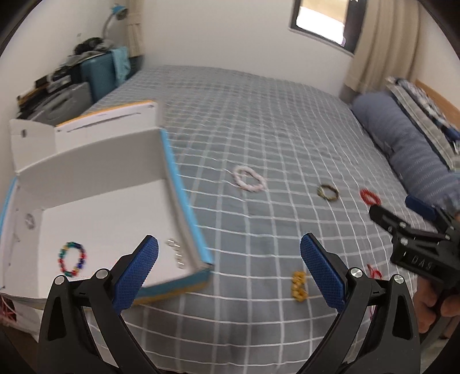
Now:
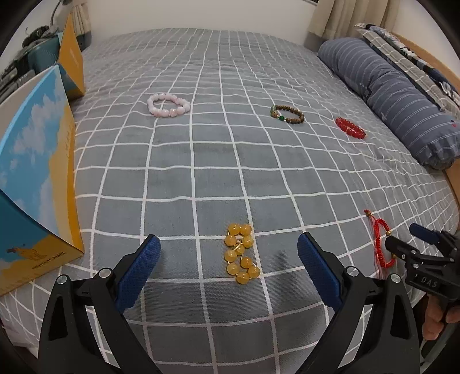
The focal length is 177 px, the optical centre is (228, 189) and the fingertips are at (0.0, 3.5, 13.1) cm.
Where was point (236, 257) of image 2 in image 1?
[297, 288]
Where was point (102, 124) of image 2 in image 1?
[200, 186]
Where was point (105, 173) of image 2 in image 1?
[220, 234]
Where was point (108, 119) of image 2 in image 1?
[203, 182]
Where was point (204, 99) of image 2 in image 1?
[272, 174]
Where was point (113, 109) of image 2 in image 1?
[204, 172]
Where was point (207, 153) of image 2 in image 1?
[282, 226]
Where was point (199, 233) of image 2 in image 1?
[279, 275]
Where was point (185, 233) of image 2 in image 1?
[272, 275]
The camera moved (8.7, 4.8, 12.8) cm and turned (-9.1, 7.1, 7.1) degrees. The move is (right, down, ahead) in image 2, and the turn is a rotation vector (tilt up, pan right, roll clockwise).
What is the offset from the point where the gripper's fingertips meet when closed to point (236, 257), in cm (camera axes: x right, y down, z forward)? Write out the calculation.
Match in image 1: (297, 288)
Lens distortion: too large to triangulate
Depth by eye ≈ 13.5 cm
Right of the camera ≈ 0.6 cm
Down from the camera ≈ 5.5 cm
From the fingertips = (right, down, depth) - fingertips = (0.6, 5.5, 13.5) - (0.0, 3.5, 13.1) = (0.6, 2.0, 0.4) cm
Between the fingers? no
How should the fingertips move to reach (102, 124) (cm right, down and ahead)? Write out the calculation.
Match in image 1: (200, 186)
Lens distortion: too large to triangulate
Depth by eye ≈ 20.2 cm
Right of the camera ≈ -18.8 cm
Down from the camera ≈ -9.7 cm
From the fingertips = (right, down, depth) - fingertips = (-18.8, -9.7, 20.2) - (0.0, 3.5, 13.1) = (-18.8, -13.2, 7.1) cm
Between the fingers? no
